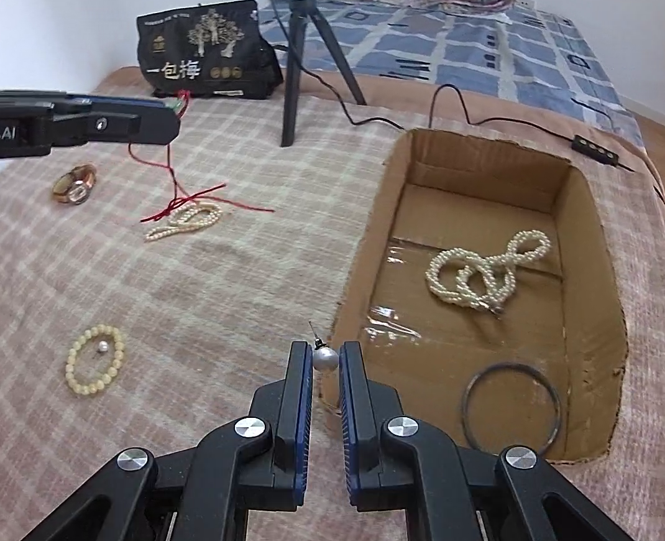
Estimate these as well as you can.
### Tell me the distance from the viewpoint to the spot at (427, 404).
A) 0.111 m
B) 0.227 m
B)

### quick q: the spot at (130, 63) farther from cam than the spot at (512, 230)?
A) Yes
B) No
A)

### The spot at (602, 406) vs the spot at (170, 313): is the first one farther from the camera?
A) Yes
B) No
B)

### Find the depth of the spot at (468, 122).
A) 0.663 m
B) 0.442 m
B)

